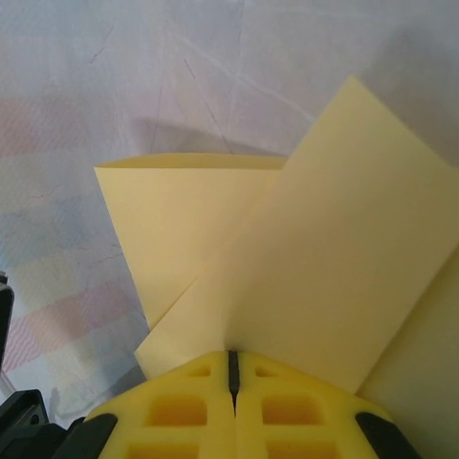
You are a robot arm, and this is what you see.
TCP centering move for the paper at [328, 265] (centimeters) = right 1.5, then up 3.9
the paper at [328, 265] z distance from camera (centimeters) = 6.4
